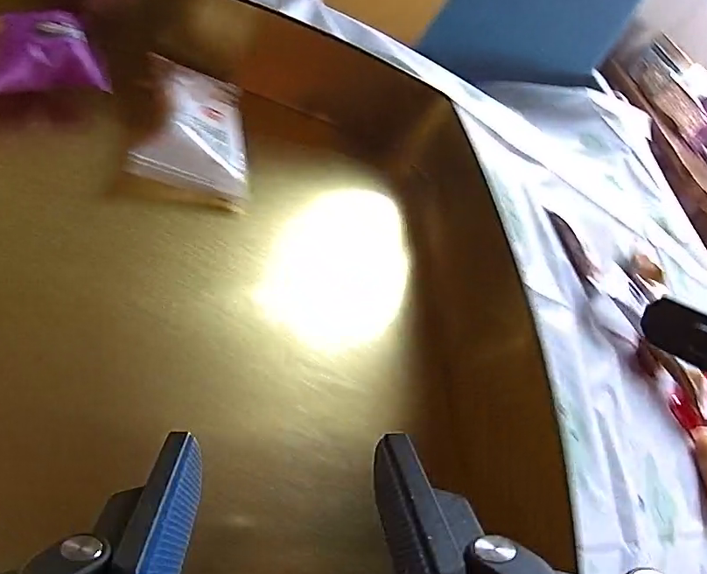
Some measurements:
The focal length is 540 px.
viewer distance to the spot at (452, 518):
3.3in.
viewer distance to the spot at (136, 5):
8.8in.
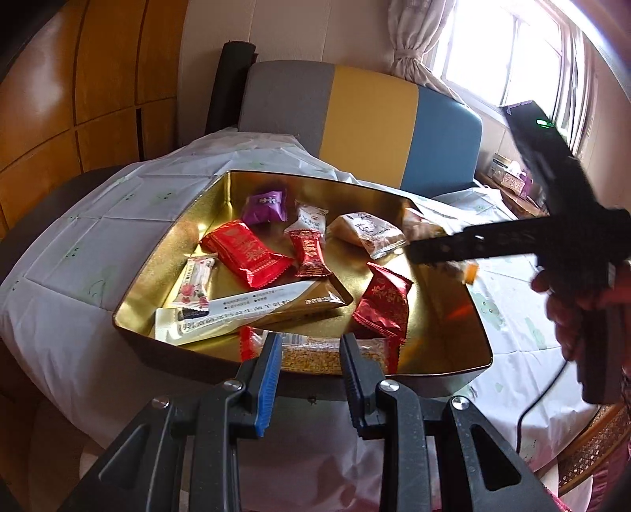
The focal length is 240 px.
viewer distance to the spot at (381, 166):
36.8in.
viewer distance to the spot at (379, 303):
7.5in.
